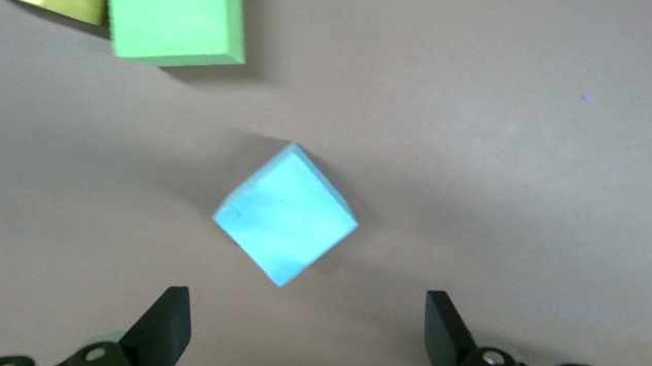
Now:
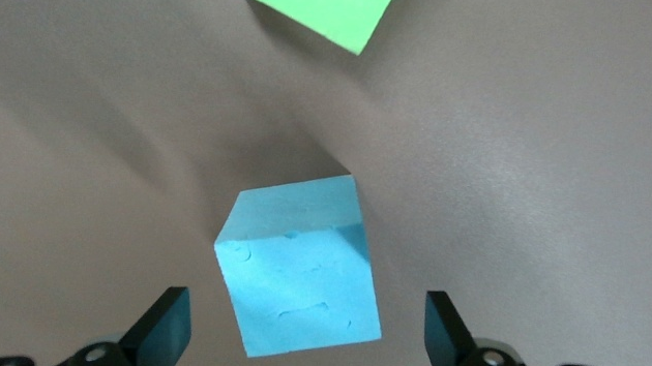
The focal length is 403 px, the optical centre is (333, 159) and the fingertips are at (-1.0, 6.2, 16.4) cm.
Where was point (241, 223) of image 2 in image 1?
[227, 198]
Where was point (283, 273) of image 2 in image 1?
[267, 213]
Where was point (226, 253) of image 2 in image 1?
[225, 219]
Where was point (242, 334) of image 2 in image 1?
[266, 272]
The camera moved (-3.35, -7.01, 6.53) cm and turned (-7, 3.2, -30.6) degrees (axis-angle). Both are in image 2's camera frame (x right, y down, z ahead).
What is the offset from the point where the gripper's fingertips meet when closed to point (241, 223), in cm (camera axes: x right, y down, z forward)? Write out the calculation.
In image 1: (227, 198)
Lens distortion: small
Without the rotation = (227, 198) rotated by (7, -3.2, 30.6) degrees = (211, 85)
Disparity in y = 85 − 223 = -138 px
Pixels from centre = 85 − 159 = -74 px
Depth = (focal length × move down − pixels from centre × move ahead) ÷ disparity = (403 × (-7.01) − (-74) × 6.53) ÷ (-138) = (-2825.03 − (-483.22)) ÷ (-138) = -2341.81 ÷ (-138) = 17.0 cm
Right of the camera = (x − centre x) × depth ÷ focal length = (241 − 333) × 17.0 ÷ 403 = -3.9 cm
Down from the camera = (y − centre y) × depth ÷ focal length = (223 − 159) × 17.0 ÷ 403 = 2.7 cm
Offset = (right, down, depth) − fingertips = (-3.9, 2.7, 17.0) − (-1.0, 6.2, 16.4) = (-2.9, -3.5, 0.6) cm
If I closed now, would that point be between the fingertips? no
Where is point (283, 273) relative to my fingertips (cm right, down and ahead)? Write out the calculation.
In image 1: (267, 213)
Lens distortion: small
Without the rotation = (267, 213) rotated by (7, -3.2, 30.6) degrees = (239, 119)
Disparity in y = 119 − 273 = -154 px
Pixels from centre = 119 − 159 = -40 px
Depth = (focal length × move down − pixels from centre × move ahead) ÷ disparity = (403 × (-7.01) − (-40) × 6.53) ÷ (-154) = (-2825.03 − (-261.2)) ÷ (-154) = -2563.83 ÷ (-154) = 16.6 cm
Right of the camera = (x − centre x) × depth ÷ focal length = (283 − 333) × 16.6 ÷ 403 = -2.1 cm
Down from the camera = (y − centre y) × depth ÷ focal length = (273 − 159) × 16.6 ÷ 403 = 4.7 cm
Offset = (right, down, depth) − fingertips = (-2.1, 4.7, 16.6) − (-1.0, 6.2, 16.4) = (-1.1, -1.5, 0.2) cm
If I closed now, would that point be between the fingertips? maybe
